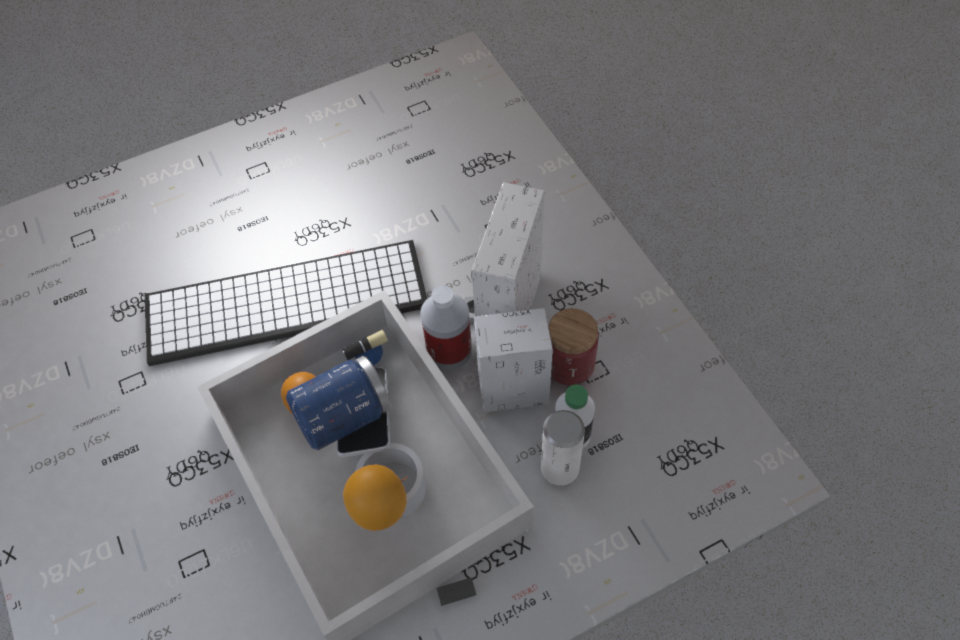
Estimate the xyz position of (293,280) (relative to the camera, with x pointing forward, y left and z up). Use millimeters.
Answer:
(1433, 295, 63)

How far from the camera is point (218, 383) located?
4.166ft

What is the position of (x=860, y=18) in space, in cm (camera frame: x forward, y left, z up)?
(270.6, -113.8, 90.1)

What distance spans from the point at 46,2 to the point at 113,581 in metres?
2.336

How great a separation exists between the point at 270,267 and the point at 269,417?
10.76 inches

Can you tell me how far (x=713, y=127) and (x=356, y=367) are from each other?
162.8 centimetres

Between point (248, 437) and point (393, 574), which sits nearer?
point (393, 574)

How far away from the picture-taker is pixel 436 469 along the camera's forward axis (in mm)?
1266

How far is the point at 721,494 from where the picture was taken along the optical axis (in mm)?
1235

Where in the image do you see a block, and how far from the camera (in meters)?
(456, 591), 1.167 meters

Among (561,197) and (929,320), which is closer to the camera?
(561,197)

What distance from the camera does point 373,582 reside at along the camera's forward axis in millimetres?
1185

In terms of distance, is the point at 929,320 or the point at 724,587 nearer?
the point at 724,587

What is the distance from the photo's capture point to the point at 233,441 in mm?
1221

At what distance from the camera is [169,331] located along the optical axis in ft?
4.566

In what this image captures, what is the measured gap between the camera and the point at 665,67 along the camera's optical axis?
2.624m

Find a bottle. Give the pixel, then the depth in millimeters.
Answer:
(446,328), 1264 millimeters

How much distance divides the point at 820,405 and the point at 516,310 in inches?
42.18

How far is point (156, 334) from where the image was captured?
4.560ft
